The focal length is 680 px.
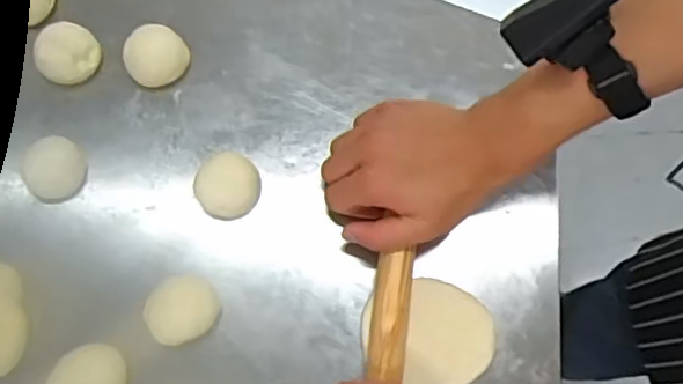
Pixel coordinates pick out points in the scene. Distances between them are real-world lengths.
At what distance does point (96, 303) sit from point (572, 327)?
0.741m

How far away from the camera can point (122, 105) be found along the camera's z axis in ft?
1.821

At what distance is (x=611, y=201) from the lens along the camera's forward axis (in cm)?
134.2

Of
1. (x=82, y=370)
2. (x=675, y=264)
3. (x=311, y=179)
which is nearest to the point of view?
(x=82, y=370)

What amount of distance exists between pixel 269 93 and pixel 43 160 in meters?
0.182

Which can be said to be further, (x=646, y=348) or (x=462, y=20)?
(x=646, y=348)

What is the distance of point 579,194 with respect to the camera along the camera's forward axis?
1.347 meters

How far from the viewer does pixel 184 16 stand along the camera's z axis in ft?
1.865

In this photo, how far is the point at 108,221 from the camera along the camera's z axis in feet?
1.753

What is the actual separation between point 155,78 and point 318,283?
0.695 ft

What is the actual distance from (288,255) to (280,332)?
0.059 metres

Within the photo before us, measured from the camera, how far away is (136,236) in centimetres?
53.1

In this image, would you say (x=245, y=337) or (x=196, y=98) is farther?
(x=196, y=98)

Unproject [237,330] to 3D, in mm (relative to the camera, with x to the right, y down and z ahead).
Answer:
(-77, 103, 505)

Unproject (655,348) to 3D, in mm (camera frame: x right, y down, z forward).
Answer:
(370, 185, 797)

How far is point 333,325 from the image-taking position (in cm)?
51.0

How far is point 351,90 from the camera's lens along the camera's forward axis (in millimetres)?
563

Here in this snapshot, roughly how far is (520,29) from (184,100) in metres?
0.276

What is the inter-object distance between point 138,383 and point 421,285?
8.69 inches

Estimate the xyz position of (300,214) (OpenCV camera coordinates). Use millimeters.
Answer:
(-32, 18, 531)

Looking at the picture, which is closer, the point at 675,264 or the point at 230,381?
the point at 230,381

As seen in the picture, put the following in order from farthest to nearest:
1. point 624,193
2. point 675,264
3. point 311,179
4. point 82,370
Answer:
1. point 624,193
2. point 675,264
3. point 311,179
4. point 82,370

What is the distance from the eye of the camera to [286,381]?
497 millimetres
